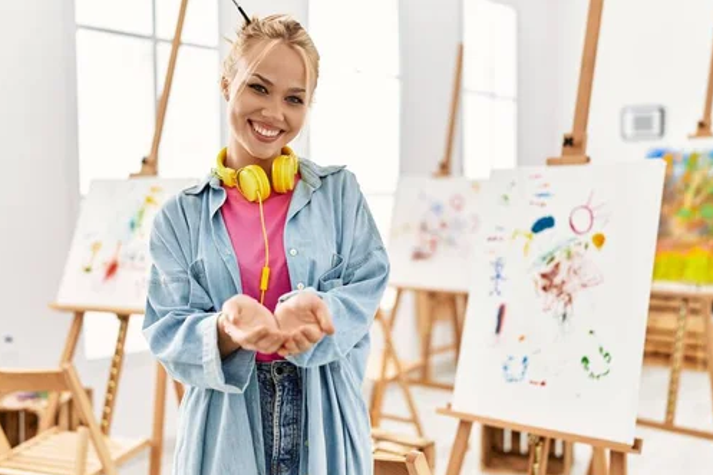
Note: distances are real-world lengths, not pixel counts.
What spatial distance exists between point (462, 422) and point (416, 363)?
5.44 feet

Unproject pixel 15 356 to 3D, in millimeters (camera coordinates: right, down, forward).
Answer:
(-1279, 446, 3117)

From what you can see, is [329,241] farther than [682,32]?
No

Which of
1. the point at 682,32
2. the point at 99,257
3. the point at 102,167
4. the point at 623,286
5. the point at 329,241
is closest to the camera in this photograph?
the point at 329,241

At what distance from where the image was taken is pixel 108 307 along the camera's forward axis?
2.77 metres

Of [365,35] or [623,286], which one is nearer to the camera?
[623,286]

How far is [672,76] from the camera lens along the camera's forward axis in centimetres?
572

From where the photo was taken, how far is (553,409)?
81.1 inches

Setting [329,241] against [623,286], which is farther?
[623,286]

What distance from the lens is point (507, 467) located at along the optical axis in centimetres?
348

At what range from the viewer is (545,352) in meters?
2.13

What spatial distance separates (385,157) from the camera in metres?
4.77

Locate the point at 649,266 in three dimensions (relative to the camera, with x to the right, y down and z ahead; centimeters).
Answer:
(71, 7, 203)

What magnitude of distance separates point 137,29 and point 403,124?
1798mm

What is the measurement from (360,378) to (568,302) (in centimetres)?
91

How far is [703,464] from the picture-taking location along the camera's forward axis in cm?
352

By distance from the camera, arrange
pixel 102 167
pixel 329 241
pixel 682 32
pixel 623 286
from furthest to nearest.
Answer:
pixel 682 32 → pixel 102 167 → pixel 623 286 → pixel 329 241

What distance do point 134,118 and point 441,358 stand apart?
262 cm

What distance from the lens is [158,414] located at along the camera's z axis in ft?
8.65

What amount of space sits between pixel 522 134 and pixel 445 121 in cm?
100

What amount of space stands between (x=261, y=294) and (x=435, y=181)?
9.61ft

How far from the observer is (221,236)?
133cm

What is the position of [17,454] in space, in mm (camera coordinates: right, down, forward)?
(-962, 616, 2364)
